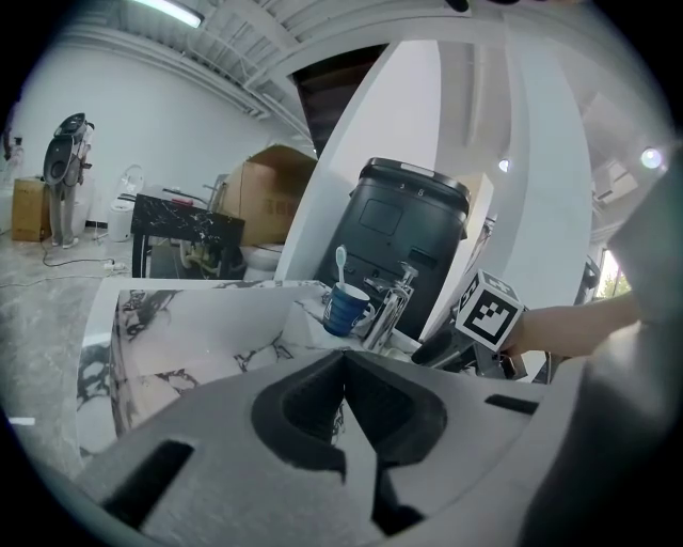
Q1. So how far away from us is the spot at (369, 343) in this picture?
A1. 302 mm.

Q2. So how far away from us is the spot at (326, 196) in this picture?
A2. 821 mm.

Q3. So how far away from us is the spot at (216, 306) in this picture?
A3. 216 mm.

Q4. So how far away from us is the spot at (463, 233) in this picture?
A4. 611 mm.

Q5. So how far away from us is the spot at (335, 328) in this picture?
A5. 300 mm.

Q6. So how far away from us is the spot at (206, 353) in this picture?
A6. 226 mm.

